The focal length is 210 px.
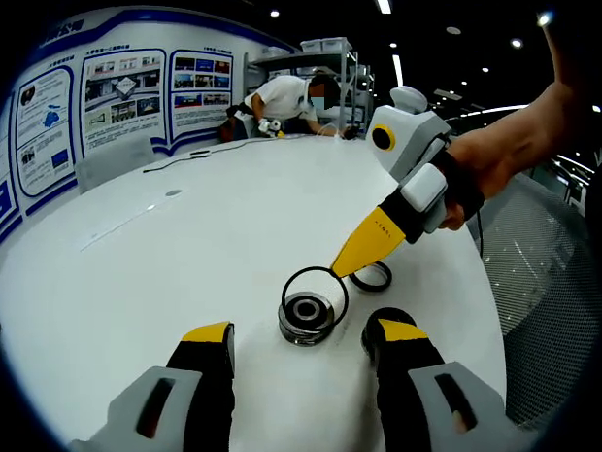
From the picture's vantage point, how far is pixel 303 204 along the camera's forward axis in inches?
13.93

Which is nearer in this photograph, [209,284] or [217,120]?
[209,284]

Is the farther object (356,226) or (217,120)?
(217,120)

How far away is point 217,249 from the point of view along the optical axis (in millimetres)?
235

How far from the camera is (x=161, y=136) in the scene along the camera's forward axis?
5.454ft

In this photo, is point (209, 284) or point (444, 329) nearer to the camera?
point (444, 329)

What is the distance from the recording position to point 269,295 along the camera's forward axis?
0.179 metres

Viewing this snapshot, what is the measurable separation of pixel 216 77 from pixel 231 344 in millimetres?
2842

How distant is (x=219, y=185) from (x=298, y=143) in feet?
2.458

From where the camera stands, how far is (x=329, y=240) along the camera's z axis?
26.1 cm

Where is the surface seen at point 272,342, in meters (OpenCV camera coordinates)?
(-0.022, 0.088, 0.137)

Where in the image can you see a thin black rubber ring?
[313,268]

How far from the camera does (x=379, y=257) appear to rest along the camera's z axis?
0.390ft

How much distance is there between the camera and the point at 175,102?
1622 mm

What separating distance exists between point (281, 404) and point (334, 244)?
0.191 metres

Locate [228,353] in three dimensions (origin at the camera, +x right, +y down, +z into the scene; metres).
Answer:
(-0.035, 0.061, 0.080)

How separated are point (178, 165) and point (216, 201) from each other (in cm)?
47.1

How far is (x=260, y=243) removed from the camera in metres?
0.250
